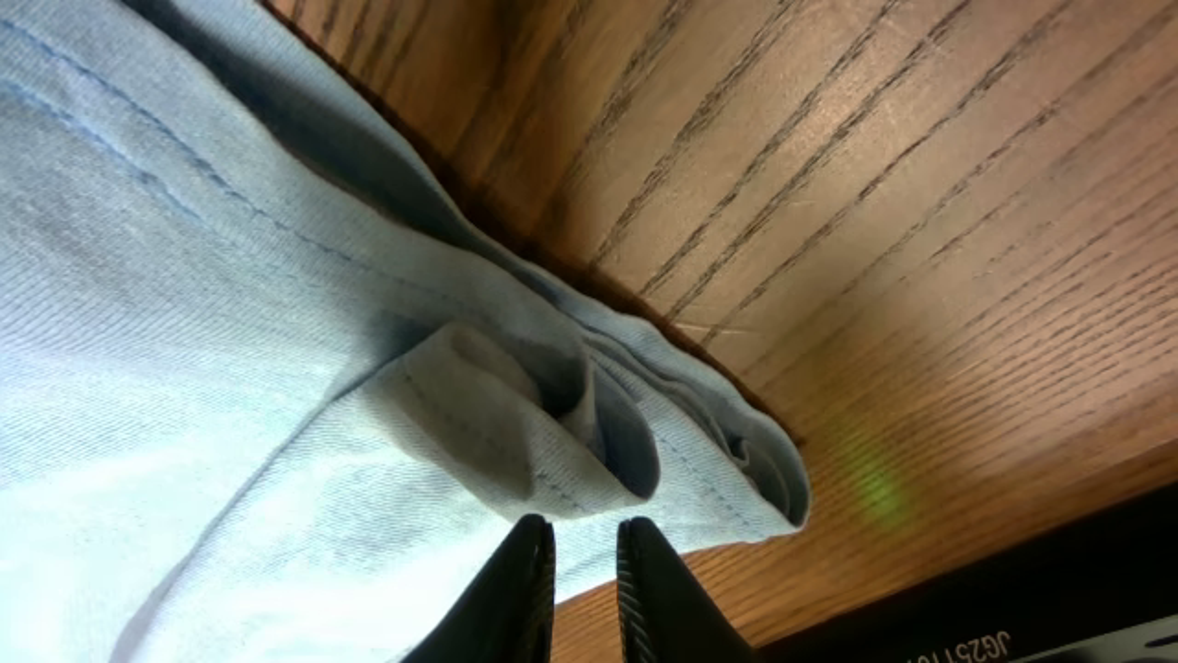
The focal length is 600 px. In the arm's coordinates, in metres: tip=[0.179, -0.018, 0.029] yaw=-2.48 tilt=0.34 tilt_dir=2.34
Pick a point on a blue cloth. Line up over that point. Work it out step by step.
Blue cloth: at (313, 387)
Where the gripper would land: (578, 419)
Offset right in the image ≈ -0.053 m
Offset up in the image ≈ 0.001 m
Image right, in the arm's axes = (cos(yaw), sin(yaw)) = (cos(-2.48), sin(-2.48)) = (-0.789, -0.614)
Image up, in the arm's axes = (-sin(yaw), cos(yaw)) = (0.614, -0.789)
Move = offset right × image right + offset up × image up = -0.053 × (-0.789, -0.614) + 0.001 × (0.614, -0.789) = (0.042, 0.032) m
Goal = tip + move = (0.179, -0.018) + (0.042, 0.032) = (0.221, 0.014) m
Distance to move = √(0.042² + 0.032²) = 0.053 m
Lined up already (within 0.02 m)? 0.053 ≥ 0.02, so no
